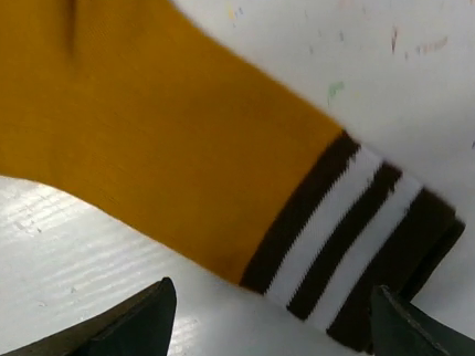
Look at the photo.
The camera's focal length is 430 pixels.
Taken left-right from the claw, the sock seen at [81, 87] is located 7.8cm to the left.
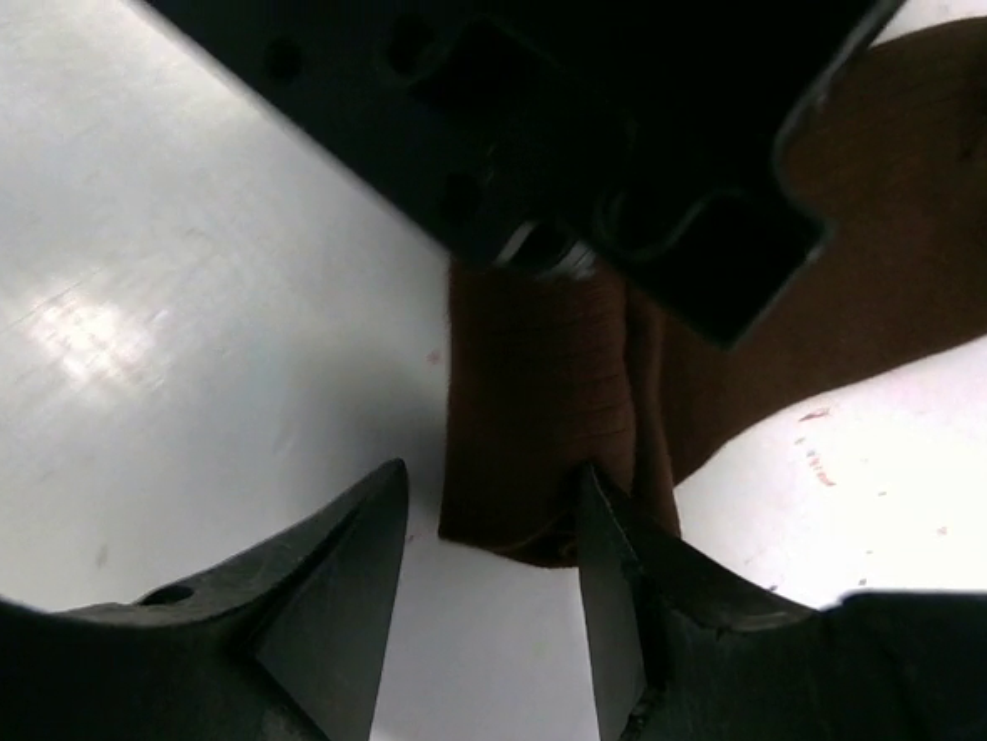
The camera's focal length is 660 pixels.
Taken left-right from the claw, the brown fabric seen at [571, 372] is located 1.8cm to the right.
